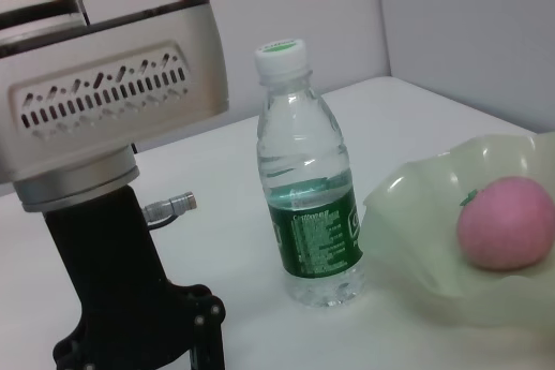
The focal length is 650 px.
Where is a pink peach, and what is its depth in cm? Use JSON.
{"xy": [507, 222], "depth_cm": 42.2}
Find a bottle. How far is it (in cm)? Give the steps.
Pixel: (309, 182)
Opposite edges: (273, 42), (338, 304)
Span in pixels = sqrt((338 - 273)^2 + (304 - 42)^2) = 270 px
True span: about 17.9 cm
Depth = focal length * true span / span in pixels = 650 * 17.9 / 270 = 43.1 cm
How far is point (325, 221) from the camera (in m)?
0.419
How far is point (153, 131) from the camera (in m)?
0.260
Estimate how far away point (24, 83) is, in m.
0.234
